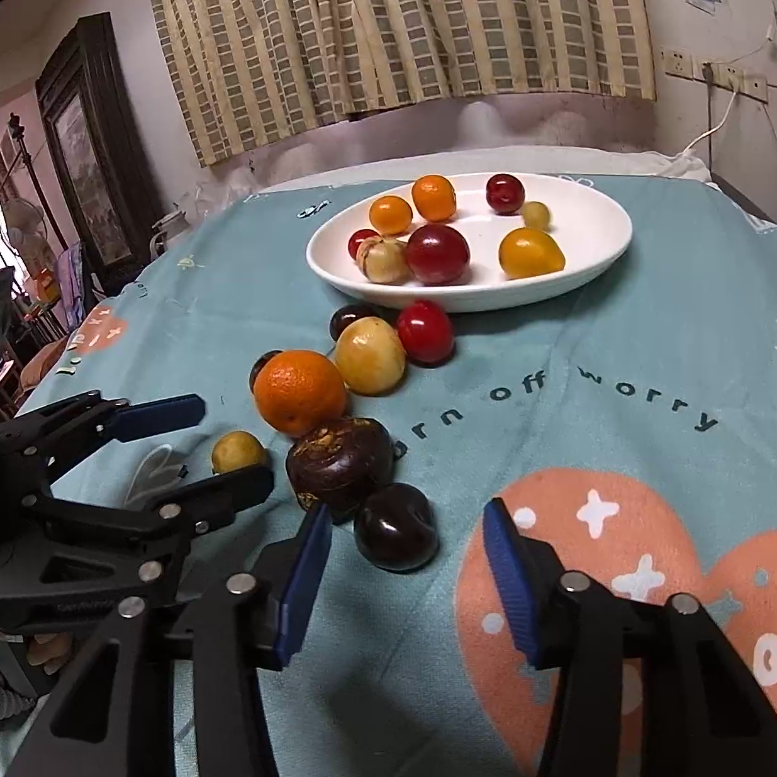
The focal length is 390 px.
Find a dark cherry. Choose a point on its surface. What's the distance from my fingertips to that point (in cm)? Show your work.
Where the fingertips would meet: at (412, 517), depth ~ 12.9 cm
Dark cherry: at (394, 523), depth ~ 12.6 cm
Forward = object depth - fingertip depth = 12.6 - 12.9 = -0.3 cm
Right of the fingertips ~ -0.6 cm
Down from the fingertips ~ 0.1 cm
Distance = sqrt(forward**2 + right**2 + down**2) = sqrt((-0.3)**2 + (-0.6)**2 + 0.1**2) = 0.7 cm
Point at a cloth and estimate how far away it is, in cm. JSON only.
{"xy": [698, 421], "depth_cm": 13.7}
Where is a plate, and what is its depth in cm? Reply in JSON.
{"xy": [590, 225], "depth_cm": 26.5}
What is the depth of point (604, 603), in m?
0.066
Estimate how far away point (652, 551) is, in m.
0.112
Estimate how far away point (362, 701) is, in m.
0.099
